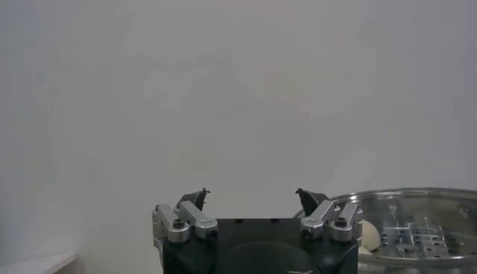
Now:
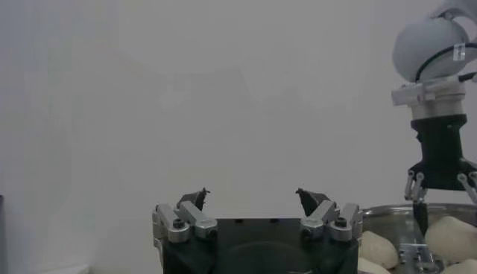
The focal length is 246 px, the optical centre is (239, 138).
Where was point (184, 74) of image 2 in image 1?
[170, 59]
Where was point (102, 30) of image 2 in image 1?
[83, 11]
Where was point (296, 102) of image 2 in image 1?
[284, 88]
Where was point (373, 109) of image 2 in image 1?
[361, 96]
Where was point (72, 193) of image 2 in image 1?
[56, 181]
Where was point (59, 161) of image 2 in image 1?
[41, 149]
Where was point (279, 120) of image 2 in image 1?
[268, 106]
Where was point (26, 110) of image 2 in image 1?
[3, 95]
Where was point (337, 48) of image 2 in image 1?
[326, 33]
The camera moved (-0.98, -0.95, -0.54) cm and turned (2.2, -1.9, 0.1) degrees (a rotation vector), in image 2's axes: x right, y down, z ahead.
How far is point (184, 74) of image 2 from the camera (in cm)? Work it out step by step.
Same point in image 1: (170, 59)
Lens distortion: small
With the camera's turn undone = (170, 59) rotated by (-2.2, 1.9, -0.1) degrees = (179, 70)
Disparity in x = 179 - 184 = -5 px, too small to triangulate
Depth by eye: about 63.6 cm
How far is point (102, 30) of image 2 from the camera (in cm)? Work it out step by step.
Same point in image 1: (83, 11)
Lens distortion: small
With the camera's turn undone = (83, 11) rotated by (-2.2, 1.9, -0.1) degrees = (97, 25)
Disparity in x = 97 - 102 = -5 px, too small to triangulate
Depth by eye: about 63.7 cm
